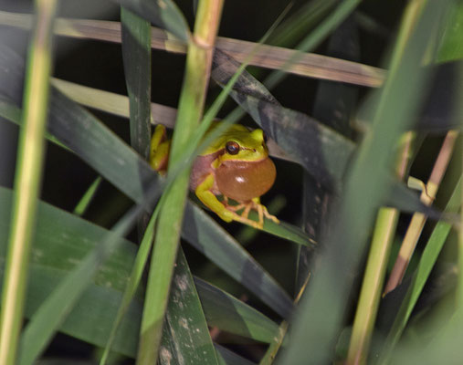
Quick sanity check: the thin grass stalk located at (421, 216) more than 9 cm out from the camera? yes
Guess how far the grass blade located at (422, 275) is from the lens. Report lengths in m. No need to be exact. 0.16 m
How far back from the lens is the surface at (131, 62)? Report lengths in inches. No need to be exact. 6 in
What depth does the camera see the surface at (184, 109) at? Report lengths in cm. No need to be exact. 14 cm
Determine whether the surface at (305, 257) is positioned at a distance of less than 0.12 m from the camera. no
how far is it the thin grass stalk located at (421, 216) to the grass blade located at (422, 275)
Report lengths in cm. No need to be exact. 2 cm
